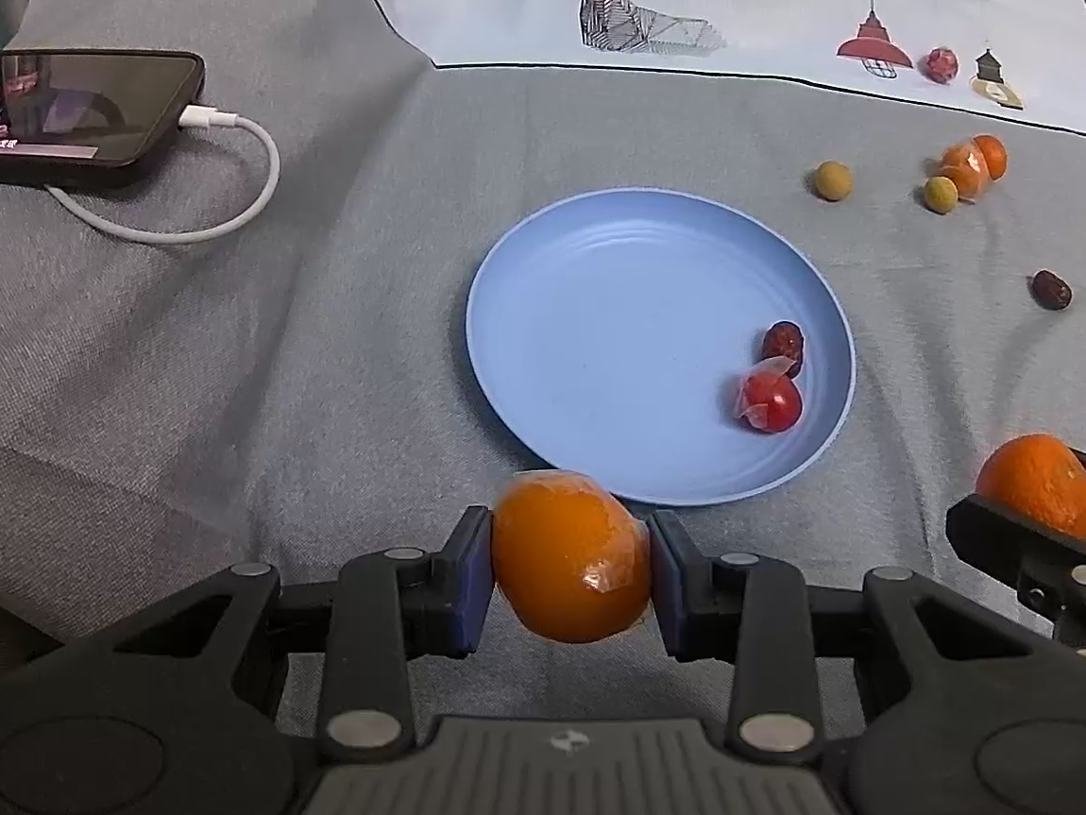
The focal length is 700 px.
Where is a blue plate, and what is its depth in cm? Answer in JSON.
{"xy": [622, 314], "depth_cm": 37.4}
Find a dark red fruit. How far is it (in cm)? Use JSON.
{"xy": [785, 340], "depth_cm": 35.6}
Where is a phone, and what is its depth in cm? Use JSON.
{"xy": [72, 118], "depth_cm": 20.6}
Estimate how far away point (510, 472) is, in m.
0.311
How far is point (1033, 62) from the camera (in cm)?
57.8
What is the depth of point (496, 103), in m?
0.491
